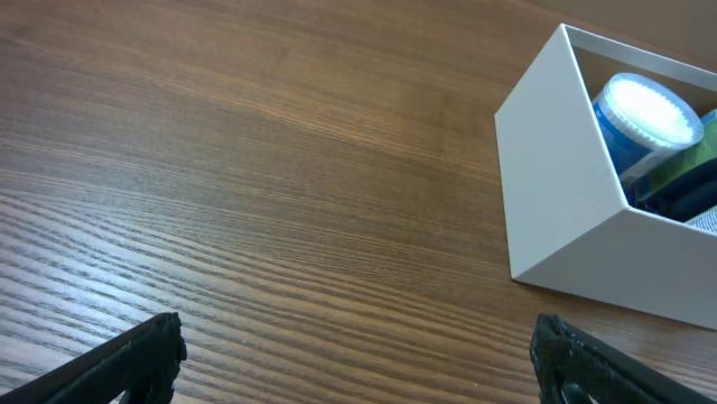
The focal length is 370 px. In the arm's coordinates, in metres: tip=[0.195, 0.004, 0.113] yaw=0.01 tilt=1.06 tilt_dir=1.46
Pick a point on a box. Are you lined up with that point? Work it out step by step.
Box: at (596, 250)
Spot straight below the gripper: (305, 390)
Error right in the image ≈ 0.162 m
Error up in the image ≈ 0.074 m
Image right, in the arm's axes = (cos(yaw), sin(yaw)) = (cos(0.01), sin(0.01)) = (1.000, 0.010)
Image up, in the arm's axes = (-sin(yaw), cos(yaw)) = (-0.010, 1.000)
Move = error right × image right + error up × image up = 0.162 × (1.000, 0.010) + 0.074 × (-0.010, 1.000) = (0.161, 0.076) m
Goal = tip + move = (0.195, 0.004) + (0.161, 0.076) = (0.356, 0.080) m
Length of the move = √(0.161² + 0.076²) = 0.178 m
Lined up (within 0.02 m)? 0.178 ≥ 0.02, so no
